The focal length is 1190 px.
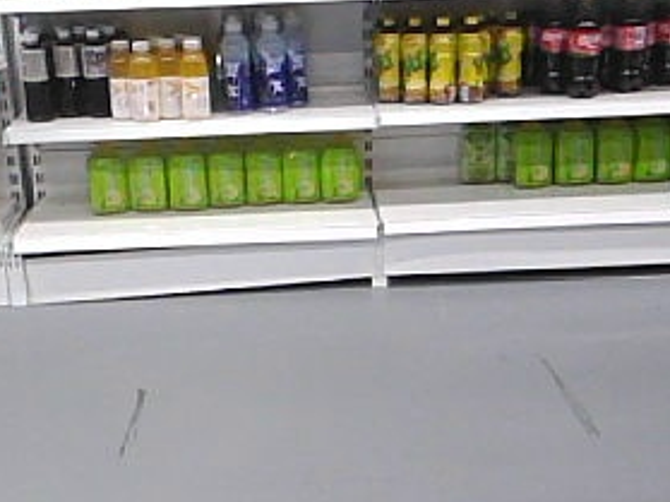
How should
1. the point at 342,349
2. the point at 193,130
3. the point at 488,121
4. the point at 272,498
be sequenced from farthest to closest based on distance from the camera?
the point at 488,121, the point at 193,130, the point at 342,349, the point at 272,498

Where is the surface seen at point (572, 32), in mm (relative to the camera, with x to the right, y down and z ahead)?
(551, -506, 2800)

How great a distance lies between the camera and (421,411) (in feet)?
7.20

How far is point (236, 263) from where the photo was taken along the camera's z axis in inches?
110.26

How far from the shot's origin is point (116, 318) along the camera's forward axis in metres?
2.69

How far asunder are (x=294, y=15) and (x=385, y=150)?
442 mm

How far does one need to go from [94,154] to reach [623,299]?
4.255ft

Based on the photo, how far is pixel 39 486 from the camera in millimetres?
1974

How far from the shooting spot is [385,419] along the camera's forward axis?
7.144ft

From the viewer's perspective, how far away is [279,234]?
2789 mm

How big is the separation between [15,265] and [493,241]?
3.671ft

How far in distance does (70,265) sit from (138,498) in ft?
3.17

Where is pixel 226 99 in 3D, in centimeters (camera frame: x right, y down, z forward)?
(-25.6, -35.5, 282.1)

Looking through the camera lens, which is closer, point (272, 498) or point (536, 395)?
point (272, 498)

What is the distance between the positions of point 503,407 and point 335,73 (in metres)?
1.17

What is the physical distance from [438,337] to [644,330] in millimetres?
443

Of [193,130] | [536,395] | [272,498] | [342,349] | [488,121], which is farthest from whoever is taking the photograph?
[488,121]

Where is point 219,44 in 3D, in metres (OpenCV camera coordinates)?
(-0.269, -0.478, 2.790)

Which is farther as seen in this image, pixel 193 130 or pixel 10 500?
pixel 193 130

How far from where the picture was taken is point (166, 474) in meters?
2.01

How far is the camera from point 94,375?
2401 millimetres

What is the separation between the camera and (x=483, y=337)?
2531 mm

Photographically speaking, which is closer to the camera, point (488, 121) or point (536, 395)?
point (536, 395)
